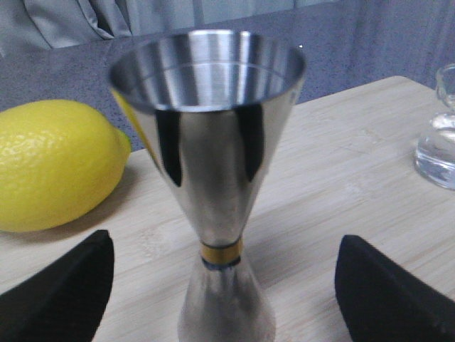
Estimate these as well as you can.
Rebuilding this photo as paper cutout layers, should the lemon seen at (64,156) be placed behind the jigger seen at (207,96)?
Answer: Yes
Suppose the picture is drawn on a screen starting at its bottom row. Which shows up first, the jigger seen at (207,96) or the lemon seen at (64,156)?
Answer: The lemon
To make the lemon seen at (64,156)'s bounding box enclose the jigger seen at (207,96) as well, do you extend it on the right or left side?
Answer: Right
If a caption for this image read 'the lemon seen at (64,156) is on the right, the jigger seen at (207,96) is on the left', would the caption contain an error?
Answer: Yes
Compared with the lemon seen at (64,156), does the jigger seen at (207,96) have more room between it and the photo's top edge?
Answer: No
